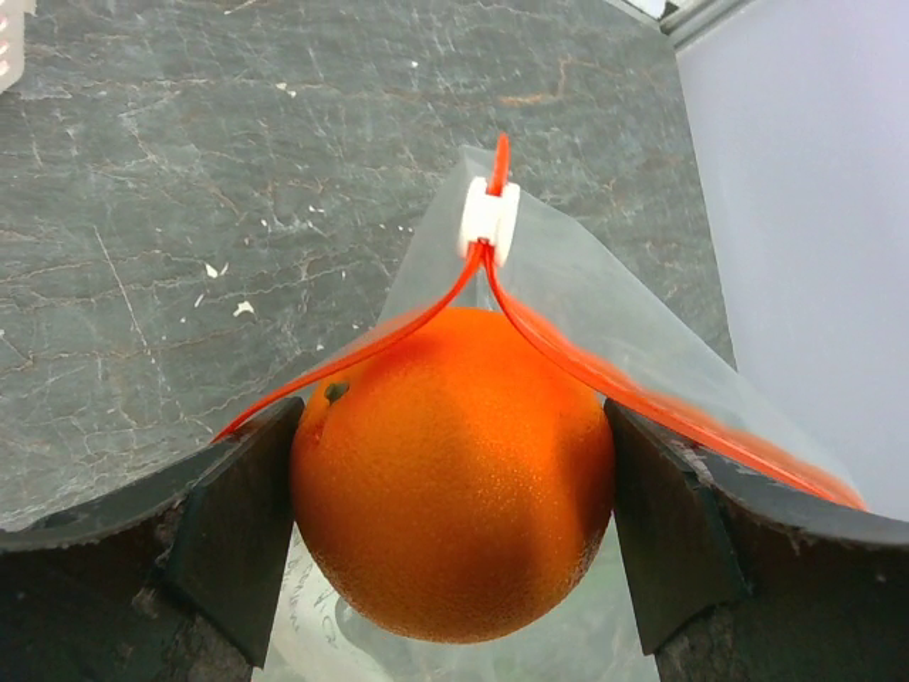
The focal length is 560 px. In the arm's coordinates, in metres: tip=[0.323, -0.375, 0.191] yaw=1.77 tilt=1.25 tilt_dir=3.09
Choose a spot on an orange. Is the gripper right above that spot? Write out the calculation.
Orange: at (452, 462)
Going straight down, the gripper lands at: (454, 411)
Error right in the picture ≈ -0.022 m
Error up in the picture ≈ -0.016 m
Picture right, in the arm's axes = (cos(yaw), sin(yaw)) = (cos(1.77), sin(1.77)) = (-0.198, 0.980)
Picture up, in the arm's axes = (-sin(yaw), cos(yaw)) = (-0.980, -0.198)
Move = error right × picture right + error up × picture up = -0.022 × (-0.198, 0.980) + (-0.016) × (-0.980, -0.198) = (0.020, -0.018) m
Target = tip + move = (0.323, -0.375) + (0.020, -0.018) = (0.343, -0.393) m
Distance to move = √(0.020² + (-0.018)²) = 0.027 m
Lined up (within 0.02 m)? 0.027 ≥ 0.02, so no
